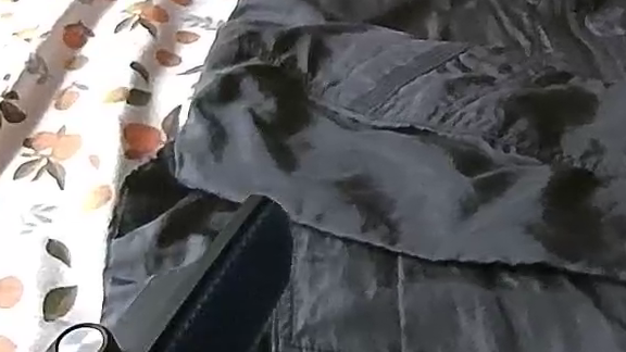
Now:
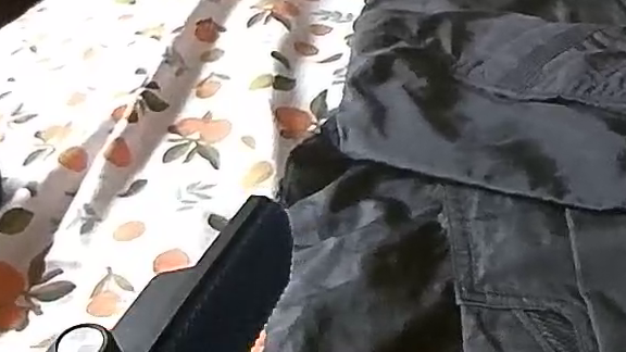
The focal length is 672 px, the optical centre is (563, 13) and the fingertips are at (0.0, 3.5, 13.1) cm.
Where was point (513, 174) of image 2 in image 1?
[346, 214]
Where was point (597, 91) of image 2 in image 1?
[451, 121]
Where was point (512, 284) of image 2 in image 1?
[331, 339]
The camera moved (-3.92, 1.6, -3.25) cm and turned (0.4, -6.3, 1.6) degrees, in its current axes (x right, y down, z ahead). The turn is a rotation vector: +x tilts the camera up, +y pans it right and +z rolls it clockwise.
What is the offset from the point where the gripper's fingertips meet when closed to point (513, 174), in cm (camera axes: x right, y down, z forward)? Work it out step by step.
Same point in image 1: (346, 214)
Lens distortion: too large to triangulate
Depth by eye ≈ 32.5 cm
Right of the camera ≈ -2.5 cm
Down from the camera ≈ 8.0 cm
From the fingertips = (right, down, depth) − fingertips = (-2.5, 8.0, 32.5) − (0.0, 3.5, 13.1) = (-2.5, 4.5, 19.4) cm
Is that point where the fingertips would close? no
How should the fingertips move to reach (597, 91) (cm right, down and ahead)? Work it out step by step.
Same point in image 1: (451, 121)
Lens distortion: small
With the camera's turn undone = (451, 121) rotated by (-0.4, 6.3, -1.6) degrees = (529, 127)
Parallax in x = 529 − 597 = -68 px
Pixels from centre = 529 − 563 = -34 px
Depth = (focal length × move right − pixels from centre × move ahead) ÷ parallax = (672 × (-3.92) − (-34) × (-3.25)) ÷ (-68) = (-2634.24 − 110.5) ÷ (-68) = -2744.74 ÷ (-68) = 40.4 cm
Right of the camera = (x − centre x) × depth ÷ focal length = (597 − 563) × 40.4 ÷ 672 = 2.0 cm
Down from the camera = (y − centre y) × depth ÷ focal length = (91 − 13) × 40.4 ÷ 672 = 4.7 cm
From the fingertips = (right, down, depth) − fingertips = (2.0, 4.7, 40.4) − (0.0, 3.5, 13.1) = (2.0, 1.2, 27.3) cm
Is that point where the fingertips would close? no
